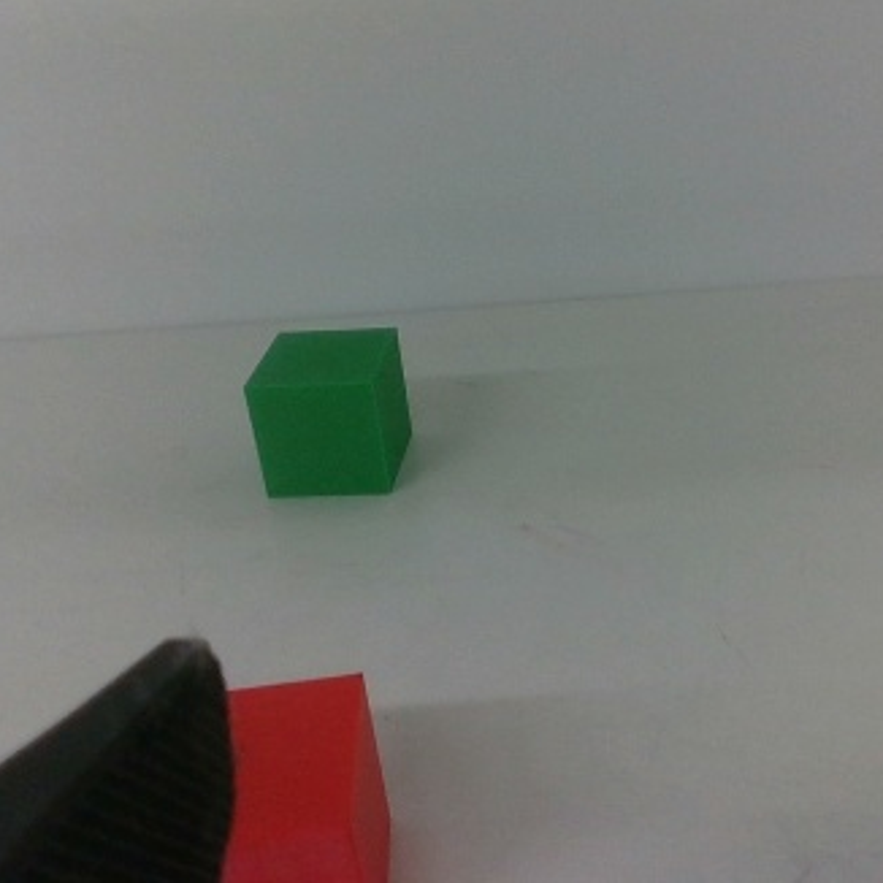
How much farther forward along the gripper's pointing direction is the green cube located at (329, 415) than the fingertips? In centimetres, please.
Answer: approx. 33.7 centimetres
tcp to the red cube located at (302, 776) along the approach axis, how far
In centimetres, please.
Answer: approx. 12.4 centimetres
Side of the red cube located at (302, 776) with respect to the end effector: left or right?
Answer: left
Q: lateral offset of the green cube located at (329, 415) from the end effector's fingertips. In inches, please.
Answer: left 3.4 inches
